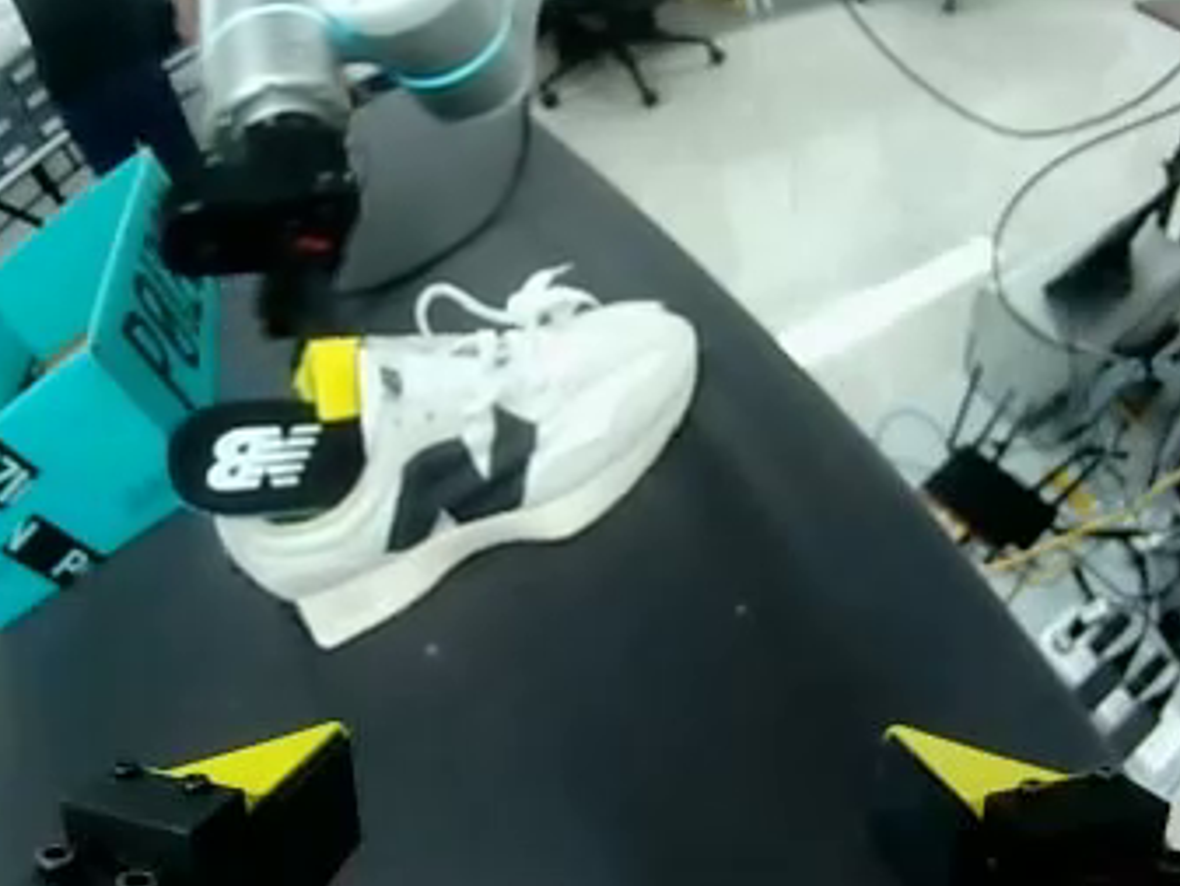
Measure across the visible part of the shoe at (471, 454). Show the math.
True size ≈ 14.1 cm
Opposite edges: (375, 342), (546, 541)
Size in the image = sqrt((546 - 375)^2 + (541 - 342)^2) = 262 px
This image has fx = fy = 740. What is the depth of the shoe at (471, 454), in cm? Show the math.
Depth = focal length * true size / size in the image = 740 * 14.1 / 262 = 39.8 cm
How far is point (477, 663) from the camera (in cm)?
37.3
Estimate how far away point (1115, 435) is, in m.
1.001
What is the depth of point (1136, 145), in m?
1.771
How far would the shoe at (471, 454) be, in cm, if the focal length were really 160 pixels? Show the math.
Depth = focal length * true size / size in the image = 160 * 14.1 / 262 = 8.6 cm
